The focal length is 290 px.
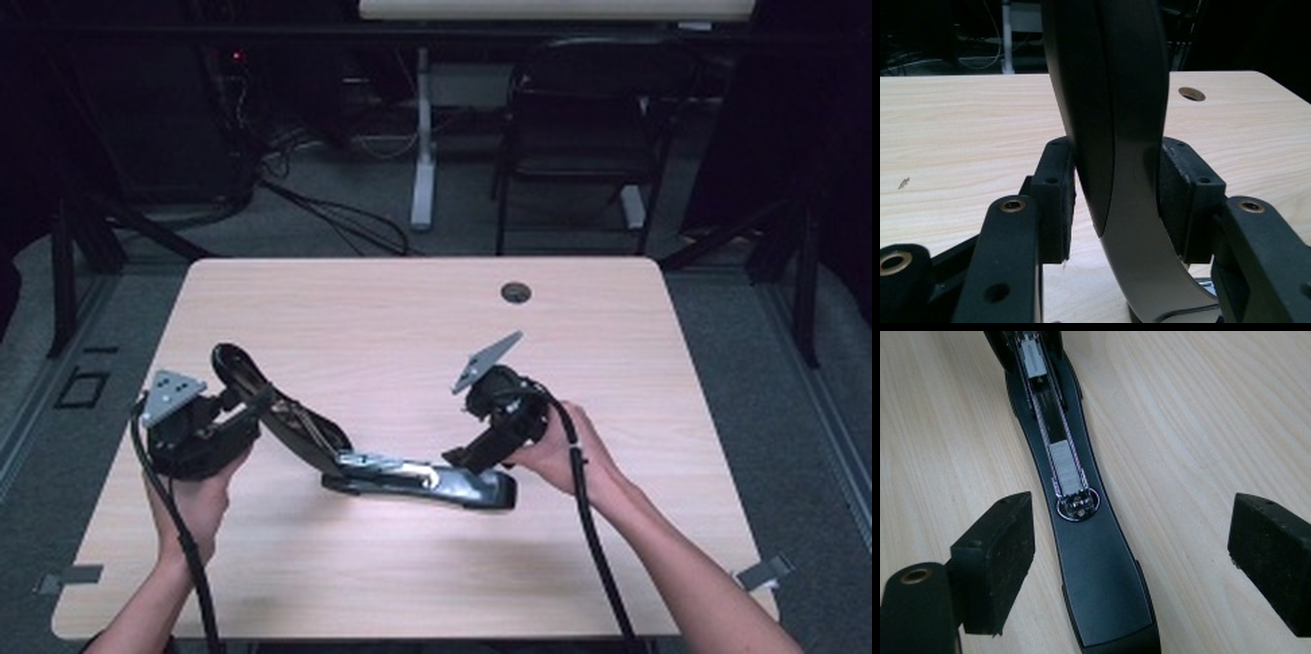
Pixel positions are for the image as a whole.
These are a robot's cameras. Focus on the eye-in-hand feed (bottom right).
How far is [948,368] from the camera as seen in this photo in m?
0.246

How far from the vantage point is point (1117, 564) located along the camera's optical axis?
6.97 inches

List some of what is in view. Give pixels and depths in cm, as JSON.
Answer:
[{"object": "exposed staple channel", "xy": [1053, 432], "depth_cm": 18.2}]

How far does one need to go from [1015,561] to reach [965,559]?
0.017 m

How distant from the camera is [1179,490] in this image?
0.671 feet

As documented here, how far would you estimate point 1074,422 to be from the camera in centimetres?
20.6

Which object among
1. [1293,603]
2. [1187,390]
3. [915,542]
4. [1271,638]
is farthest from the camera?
[1187,390]

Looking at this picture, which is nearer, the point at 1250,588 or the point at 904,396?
the point at 1250,588

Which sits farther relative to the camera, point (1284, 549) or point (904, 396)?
point (904, 396)

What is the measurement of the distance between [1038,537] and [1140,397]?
13.2 cm

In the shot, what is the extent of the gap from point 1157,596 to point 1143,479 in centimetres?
7.9

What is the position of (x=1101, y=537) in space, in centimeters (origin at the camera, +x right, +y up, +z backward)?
(0.4, -2.8, -18.2)

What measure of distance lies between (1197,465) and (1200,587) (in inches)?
3.34

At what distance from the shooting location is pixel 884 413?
0.236 m

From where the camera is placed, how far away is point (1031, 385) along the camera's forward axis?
19.1 centimetres

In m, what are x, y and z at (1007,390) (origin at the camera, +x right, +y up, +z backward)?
(-0.067, 0.077, -0.223)

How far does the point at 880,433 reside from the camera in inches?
9.09

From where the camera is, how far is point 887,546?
0.205 meters
